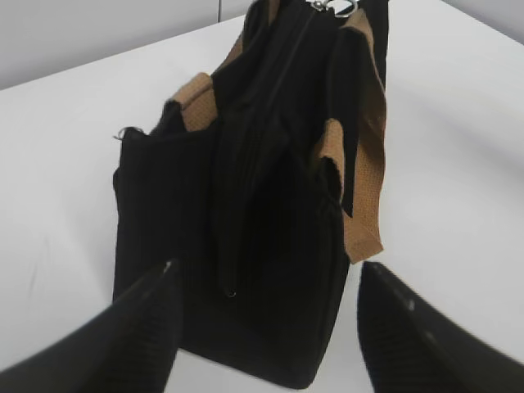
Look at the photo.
What vertical offset, in the gripper frame, lies between the bag at pixel column 251, row 184 and the gripper's approach axis? Report lengths in millimeters. 5 mm up
How far ahead of the fingertips is the bag at pixel column 251, row 184, measured along the gripper's pointing direction? Report lengths in millimeters. 83 mm
By how much, and which way, is the bag at pixel column 251, row 184 off to the side of the gripper? Report lengths in millimeters. 8 mm to the left
